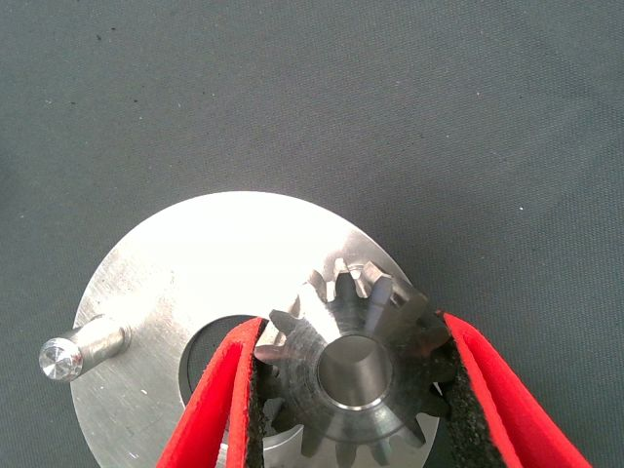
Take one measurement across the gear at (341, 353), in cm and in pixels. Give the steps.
Physical size: about 3.8 cm
Endpoints: (292, 304), (423, 435)
Size in the image = sqrt((423 - 292)^2 + (435 - 304)^2) = 185 px
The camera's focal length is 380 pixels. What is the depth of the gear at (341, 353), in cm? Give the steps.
Depth = focal length * physical size / size in the image = 380 * 3.8 / 185 = 7.8 cm
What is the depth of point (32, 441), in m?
0.15
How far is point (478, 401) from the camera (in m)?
0.07
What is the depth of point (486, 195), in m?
0.13
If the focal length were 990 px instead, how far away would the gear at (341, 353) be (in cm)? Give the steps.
Depth = focal length * physical size / size in the image = 990 * 3.8 / 185 = 20.3 cm
